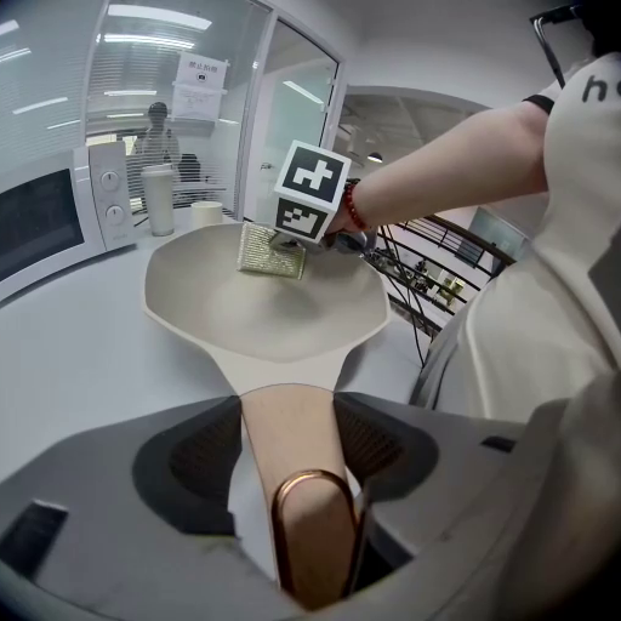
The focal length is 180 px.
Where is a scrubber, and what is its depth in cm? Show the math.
Pixel: (269, 251)
Edge pixels: (240, 246), (305, 256)
Apparent size = sqrt((305 - 240)**2 + (256 - 246)**2) = 66 px
Real size ~ 12.6 cm
Distance = focal length * real size / apparent size = 180 * 12.6 / 66 = 34.4 cm
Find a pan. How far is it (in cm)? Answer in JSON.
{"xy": [260, 311], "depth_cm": 28.5}
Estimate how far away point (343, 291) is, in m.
0.299
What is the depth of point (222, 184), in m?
1.315
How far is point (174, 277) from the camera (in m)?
0.237
